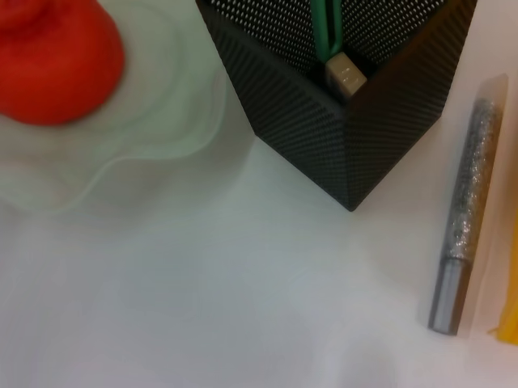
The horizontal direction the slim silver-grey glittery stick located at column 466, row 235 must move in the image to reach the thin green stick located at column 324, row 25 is left.
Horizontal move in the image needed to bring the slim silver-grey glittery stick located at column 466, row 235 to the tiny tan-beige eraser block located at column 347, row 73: left.
